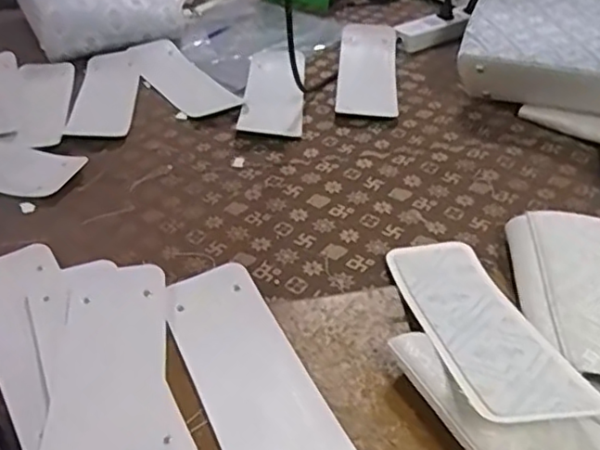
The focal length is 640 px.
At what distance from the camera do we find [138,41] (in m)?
1.067

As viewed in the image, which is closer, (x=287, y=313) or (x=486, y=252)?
(x=287, y=313)

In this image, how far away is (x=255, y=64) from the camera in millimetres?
1046

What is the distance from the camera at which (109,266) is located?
1.950 feet

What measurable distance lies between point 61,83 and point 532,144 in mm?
685

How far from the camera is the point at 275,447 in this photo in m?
0.446

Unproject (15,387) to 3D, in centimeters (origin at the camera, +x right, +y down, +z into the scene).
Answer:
(-22.8, 13.0, 49.4)

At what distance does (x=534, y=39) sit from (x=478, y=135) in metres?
0.139

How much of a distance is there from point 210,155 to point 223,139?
0.126 ft

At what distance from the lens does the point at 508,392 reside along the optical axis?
427 millimetres

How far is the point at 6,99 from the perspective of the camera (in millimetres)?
968

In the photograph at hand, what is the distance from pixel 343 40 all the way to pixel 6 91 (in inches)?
21.39

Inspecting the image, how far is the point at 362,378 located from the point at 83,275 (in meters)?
0.278

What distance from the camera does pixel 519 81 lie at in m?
0.860

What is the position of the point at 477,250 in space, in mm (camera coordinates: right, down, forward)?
(177, 26, 655)

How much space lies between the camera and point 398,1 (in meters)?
1.307

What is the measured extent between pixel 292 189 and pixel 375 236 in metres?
0.123

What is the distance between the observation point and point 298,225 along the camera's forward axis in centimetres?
69.5

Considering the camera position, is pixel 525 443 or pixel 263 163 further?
pixel 263 163

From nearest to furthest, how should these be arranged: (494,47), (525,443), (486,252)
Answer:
(525,443) → (486,252) → (494,47)

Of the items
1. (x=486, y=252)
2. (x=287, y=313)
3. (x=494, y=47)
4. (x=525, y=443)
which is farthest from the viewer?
(x=494, y=47)

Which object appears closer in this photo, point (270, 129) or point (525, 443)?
point (525, 443)

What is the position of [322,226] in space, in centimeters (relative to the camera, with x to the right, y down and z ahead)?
(2.2, 0.3, 69.3)
